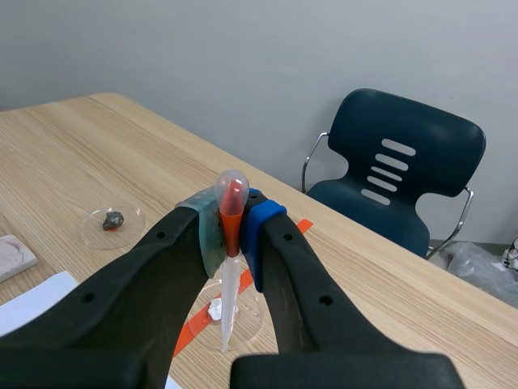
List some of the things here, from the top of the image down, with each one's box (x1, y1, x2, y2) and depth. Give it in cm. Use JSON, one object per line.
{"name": "dark blue chair", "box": [302, 89, 486, 258], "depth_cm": 101.9}
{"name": "clear petri dish", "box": [78, 206, 146, 250], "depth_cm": 45.7}
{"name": "dark gray rock", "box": [103, 212, 124, 230], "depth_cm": 45.8}
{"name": "orange tape strip", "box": [173, 219, 313, 357], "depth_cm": 36.9}
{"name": "white rectangular block", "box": [0, 235, 36, 282], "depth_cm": 38.8}
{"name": "clear plastic bag", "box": [447, 242, 518, 308], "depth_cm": 142.2}
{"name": "white paper sheet", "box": [0, 271, 180, 389], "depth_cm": 34.2}
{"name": "clear petri dish", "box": [187, 279, 264, 353], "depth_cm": 38.3}
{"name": "white clump", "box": [208, 297, 239, 321], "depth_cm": 37.3}

